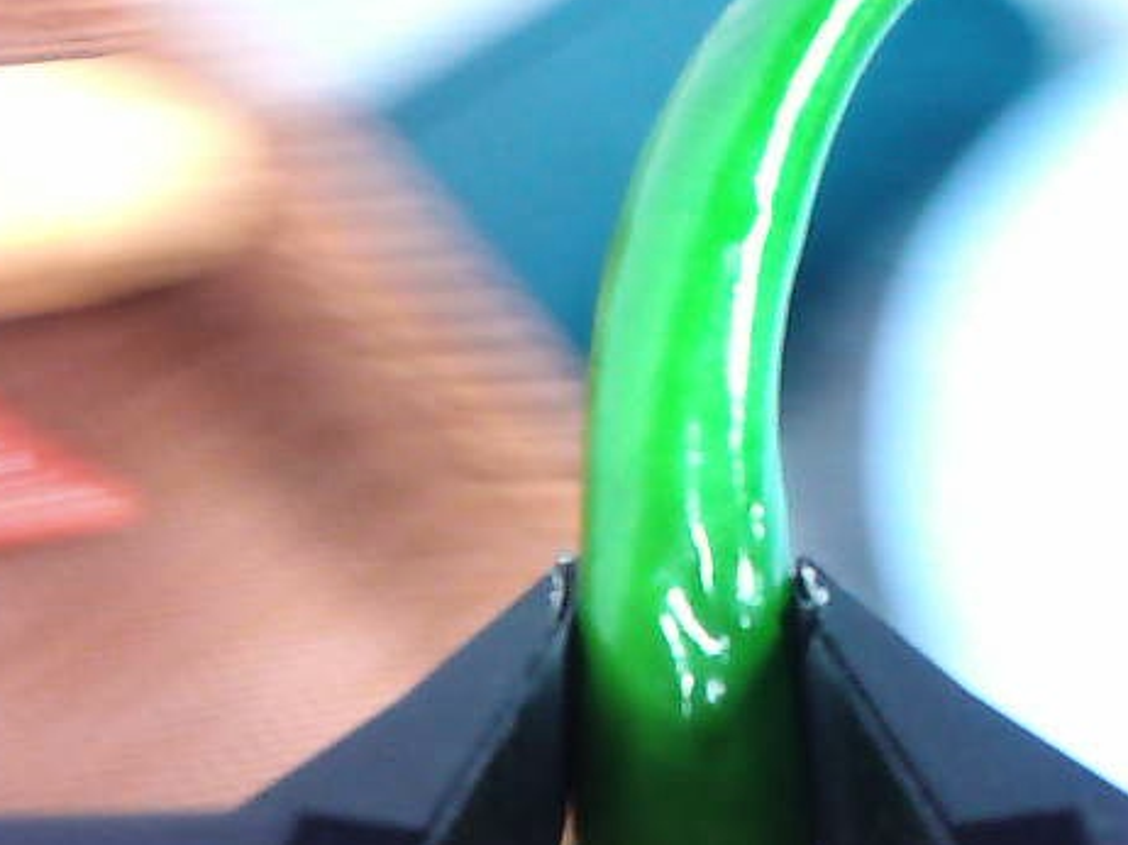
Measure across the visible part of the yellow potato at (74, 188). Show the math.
Actual size ≈ 6.1 cm
Edges: (63, 62), (84, 303)
Size in the image = √((84 − 63)² + (303 − 62)²) = 242 px
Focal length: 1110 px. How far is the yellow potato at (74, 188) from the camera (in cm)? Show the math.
Depth = focal length × actual size ÷ size in the image = 1110 × 6.1 ÷ 242 = 28.0 cm
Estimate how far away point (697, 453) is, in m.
0.102
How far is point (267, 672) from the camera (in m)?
0.289
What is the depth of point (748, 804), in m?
0.086
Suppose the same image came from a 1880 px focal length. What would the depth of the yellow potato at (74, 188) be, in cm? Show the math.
Depth = focal length × actual size ÷ size in the image = 1880 × 6.1 ÷ 242 = 47.4 cm
